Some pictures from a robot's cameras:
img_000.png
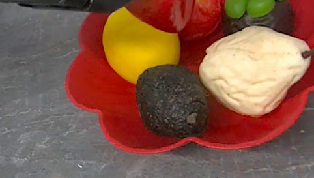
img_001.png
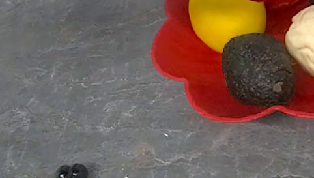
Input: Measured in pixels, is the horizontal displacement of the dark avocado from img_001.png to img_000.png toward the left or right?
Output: Left.
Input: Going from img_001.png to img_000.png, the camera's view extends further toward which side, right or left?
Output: Right.
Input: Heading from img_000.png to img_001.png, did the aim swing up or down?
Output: Down.
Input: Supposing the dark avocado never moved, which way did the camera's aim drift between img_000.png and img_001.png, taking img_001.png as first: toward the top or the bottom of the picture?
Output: The top.
